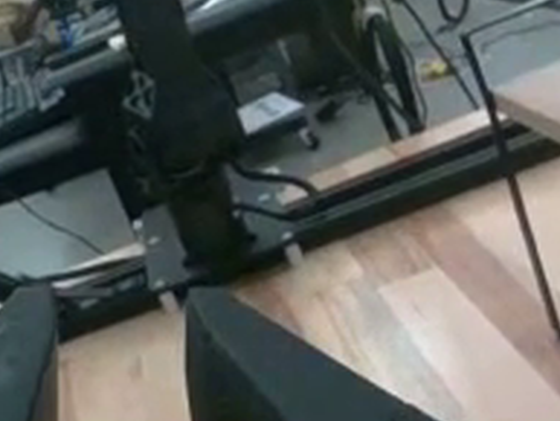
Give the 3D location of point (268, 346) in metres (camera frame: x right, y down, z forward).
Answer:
(-0.001, 0.013, 0.092)

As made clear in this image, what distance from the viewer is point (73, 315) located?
2.546 feet

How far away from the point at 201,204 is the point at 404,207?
0.159 metres

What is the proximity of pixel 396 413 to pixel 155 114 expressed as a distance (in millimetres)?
646

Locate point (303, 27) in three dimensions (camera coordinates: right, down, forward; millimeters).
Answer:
(26, -228, 1215)

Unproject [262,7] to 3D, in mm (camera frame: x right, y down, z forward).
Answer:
(-23, -251, 1189)

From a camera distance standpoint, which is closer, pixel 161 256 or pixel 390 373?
pixel 390 373

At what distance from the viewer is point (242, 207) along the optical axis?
788 mm

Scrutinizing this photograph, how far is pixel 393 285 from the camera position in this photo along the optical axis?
687mm

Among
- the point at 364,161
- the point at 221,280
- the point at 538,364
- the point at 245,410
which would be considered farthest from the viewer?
the point at 364,161

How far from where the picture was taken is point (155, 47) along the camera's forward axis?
694mm

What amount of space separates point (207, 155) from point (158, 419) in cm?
21.8

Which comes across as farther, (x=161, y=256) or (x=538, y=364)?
(x=161, y=256)

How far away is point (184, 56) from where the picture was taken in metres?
0.708

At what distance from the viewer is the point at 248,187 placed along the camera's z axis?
2.750 ft

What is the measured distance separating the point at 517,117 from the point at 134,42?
299mm

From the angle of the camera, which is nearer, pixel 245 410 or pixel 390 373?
pixel 245 410

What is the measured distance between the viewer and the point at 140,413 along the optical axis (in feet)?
2.068

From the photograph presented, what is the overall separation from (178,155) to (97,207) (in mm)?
555

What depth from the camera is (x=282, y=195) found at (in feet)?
2.793

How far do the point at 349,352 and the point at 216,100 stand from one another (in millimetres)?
222

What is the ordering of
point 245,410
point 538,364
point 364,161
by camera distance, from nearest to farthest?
point 245,410 → point 538,364 → point 364,161

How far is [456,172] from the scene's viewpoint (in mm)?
800
